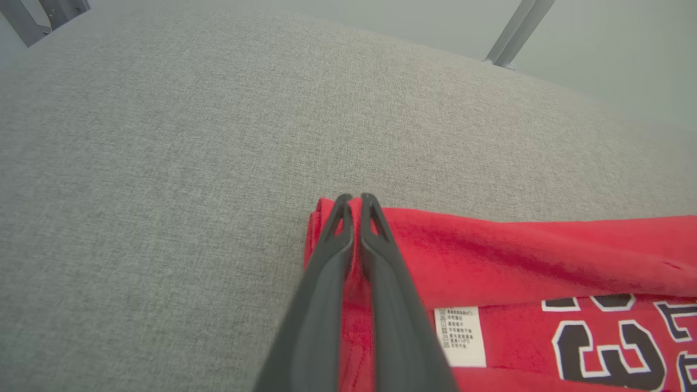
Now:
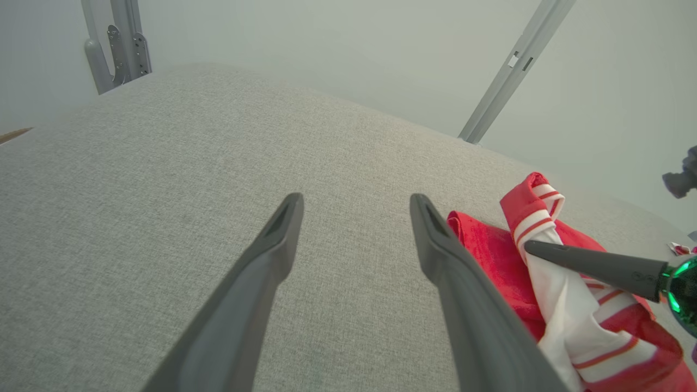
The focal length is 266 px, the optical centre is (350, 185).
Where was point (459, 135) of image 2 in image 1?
[487, 57]
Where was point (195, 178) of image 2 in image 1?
[137, 215]
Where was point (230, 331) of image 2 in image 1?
on the gripper
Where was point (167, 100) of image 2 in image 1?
[83, 69]
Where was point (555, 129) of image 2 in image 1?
[605, 39]
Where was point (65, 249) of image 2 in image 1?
out of view
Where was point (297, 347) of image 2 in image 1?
out of view
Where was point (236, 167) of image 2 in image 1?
[201, 180]
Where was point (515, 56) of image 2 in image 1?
out of view
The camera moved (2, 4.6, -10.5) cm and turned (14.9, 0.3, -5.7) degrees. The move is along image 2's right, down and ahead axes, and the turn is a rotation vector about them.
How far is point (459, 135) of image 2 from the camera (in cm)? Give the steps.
In image 1: (487, 57)
Lens distortion: small
Without the rotation = (487, 57) rotated by (-14.9, -0.3, 5.7) degrees = (483, 147)
Parallax in x = 483 - 459 = 24 px
Pixels from centre = 483 - 350 = 133 px
Depth = (focal length × move right - pixels from centre × move ahead) / parallax = (266 × 2 - 133 × (-10.5)) / 24 = (532 - (-1396.5)) / 24 = 1928.5 / 24 = 80.4 cm
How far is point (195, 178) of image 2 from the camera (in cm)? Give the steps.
In image 1: (137, 215)
Lens distortion: small
Without the rotation = (137, 215) rotated by (-14.9, -0.3, 5.7) degrees = (117, 266)
Parallax in y = 266 - 178 = 88 px
Pixels from centre = 266 - 185 = 81 px
Depth = (focal length × move down - pixels from centre × move ahead) / parallax = (266 × 4.6 - 81 × (-10.5)) / 88 = (1223.6 - (-850.5)) / 88 = 2074.1 / 88 = 23.6 cm
